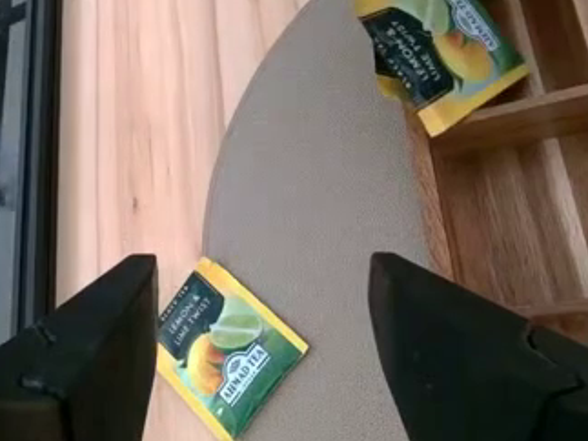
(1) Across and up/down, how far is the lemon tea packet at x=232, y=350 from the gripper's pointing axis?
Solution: Left by 0.2 centimeters, then down by 12.9 centimeters
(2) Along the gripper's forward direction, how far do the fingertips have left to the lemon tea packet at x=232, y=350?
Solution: 15.7 centimeters
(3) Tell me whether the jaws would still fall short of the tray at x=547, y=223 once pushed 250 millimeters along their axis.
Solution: Nope
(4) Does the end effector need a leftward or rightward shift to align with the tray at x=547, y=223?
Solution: Right
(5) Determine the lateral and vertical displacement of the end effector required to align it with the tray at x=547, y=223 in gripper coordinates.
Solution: Right by 13.0 centimeters, then down by 4.6 centimeters
